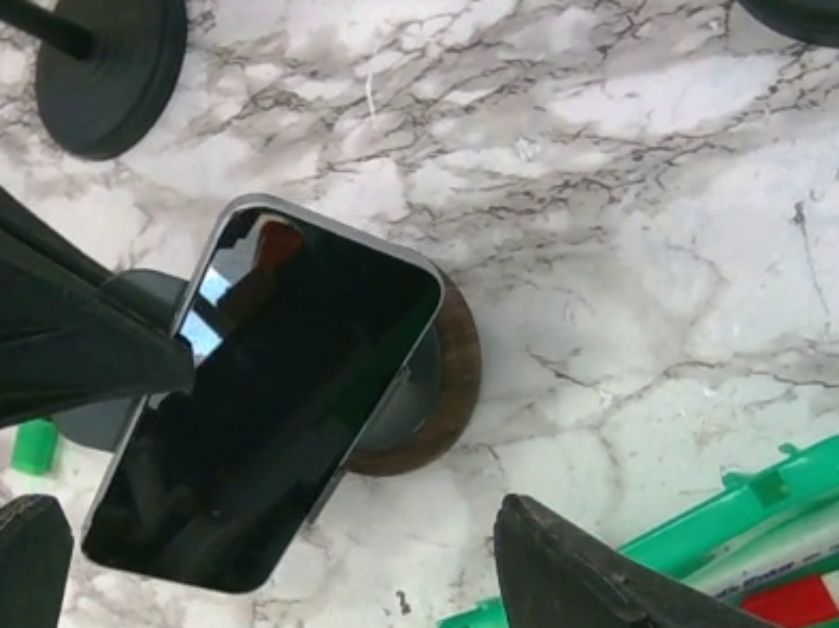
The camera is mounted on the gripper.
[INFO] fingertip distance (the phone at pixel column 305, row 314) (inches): 4
